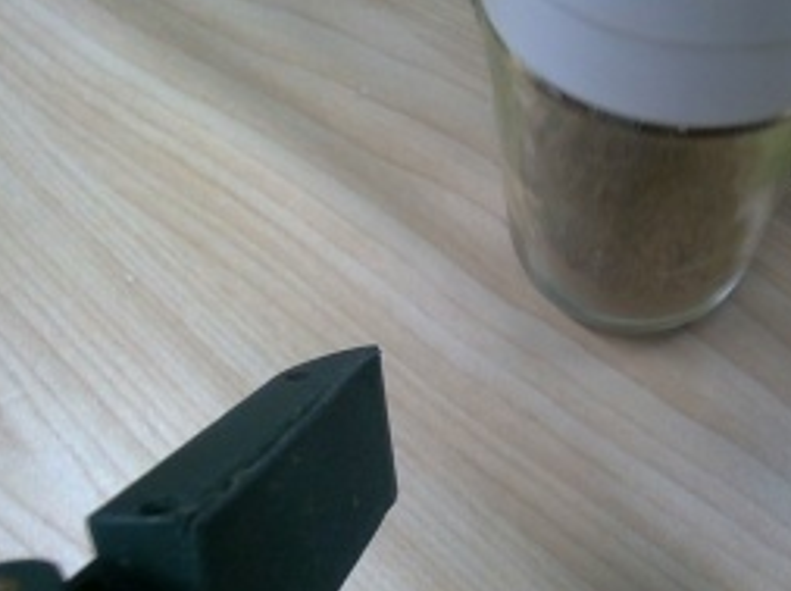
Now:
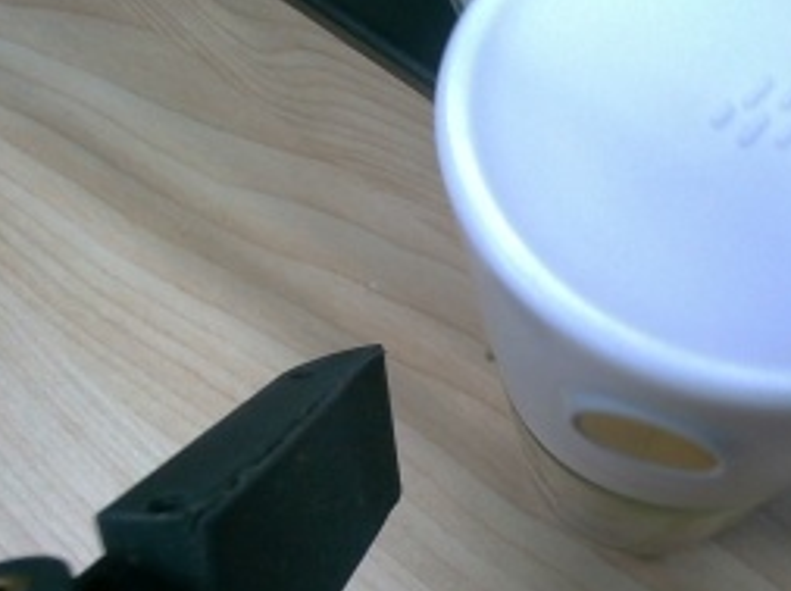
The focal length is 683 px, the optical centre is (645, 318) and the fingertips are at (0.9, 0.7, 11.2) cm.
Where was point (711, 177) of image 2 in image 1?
out of view
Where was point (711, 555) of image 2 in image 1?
[697, 352]
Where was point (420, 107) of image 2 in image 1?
out of view
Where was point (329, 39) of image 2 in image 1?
out of view
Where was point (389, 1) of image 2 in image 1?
out of view
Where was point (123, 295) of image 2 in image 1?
[109, 84]
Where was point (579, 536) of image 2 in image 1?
[562, 323]
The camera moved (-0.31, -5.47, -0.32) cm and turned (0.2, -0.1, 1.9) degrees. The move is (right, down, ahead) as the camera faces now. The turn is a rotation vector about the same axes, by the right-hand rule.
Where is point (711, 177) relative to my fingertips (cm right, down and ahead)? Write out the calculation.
Match in image 1: out of view, so can't triangulate
Depth by eye: about 8.1 cm
Right of the camera = (x - centre x) * depth / focal length = (711 - 645) * 8.1 / 683 = 0.8 cm
Down from the camera = (y - centre y) * depth / focal length = (177 - 318) * 8.1 / 683 = -1.7 cm
From the fingertips = (right, down, depth) - fingertips = (0.8, -1.7, 8.1) - (0.9, 0.7, 11.2) = (-0.1, -2.4, -3.1) cm
If I closed now, would that point be between the fingertips? no
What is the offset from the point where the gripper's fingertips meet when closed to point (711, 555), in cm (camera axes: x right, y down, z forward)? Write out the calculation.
Match in image 1: (697, 352)
Lens distortion: small
Corrected for the turn = (697, 352) rotated by (-0.2, 0.1, -1.9) degrees = (699, 353)
Disparity in y = 353 - 555 = -202 px
Pixels from centre = 353 - 318 = 35 px
Depth = (focal length * move down - pixels from centre * move ahead) / disparity = (683 * (-5.47) - 35 * (-0.32)) / (-202) = (-3736.01 - (-11.2)) / (-202) = -3724.81 / (-202) = 18.4 cm
Right of the camera = (x - centre x) * depth / focal length = (711 - 645) * 18.4 / 683 = 1.8 cm
Down from the camera = (y - centre y) * depth / focal length = (555 - 318) * 18.4 / 683 = 6.4 cm
From the fingertips = (right, down, depth) - fingertips = (1.8, 6.4, 18.4) - (0.9, 0.7, 11.2) = (0.9, 5.7, 7.2) cm
If I closed now, would that point be between the fingertips? no
